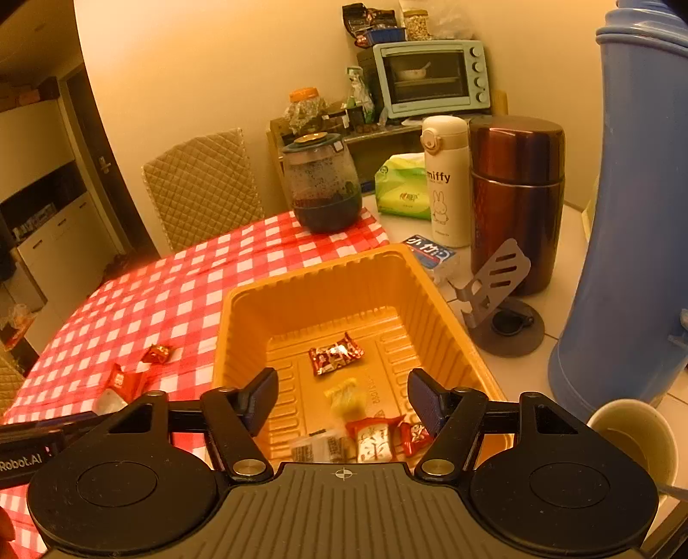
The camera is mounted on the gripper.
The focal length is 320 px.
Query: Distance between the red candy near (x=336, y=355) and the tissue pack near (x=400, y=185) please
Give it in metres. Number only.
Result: 0.347
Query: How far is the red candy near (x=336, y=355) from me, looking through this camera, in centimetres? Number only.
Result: 31.8
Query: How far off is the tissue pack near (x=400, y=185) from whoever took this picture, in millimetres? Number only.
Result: 531
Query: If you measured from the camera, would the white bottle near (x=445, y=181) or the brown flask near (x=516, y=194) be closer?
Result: brown flask
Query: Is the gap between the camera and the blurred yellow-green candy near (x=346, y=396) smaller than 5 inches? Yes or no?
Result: No.
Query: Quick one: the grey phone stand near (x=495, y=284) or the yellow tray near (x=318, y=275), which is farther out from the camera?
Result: yellow tray
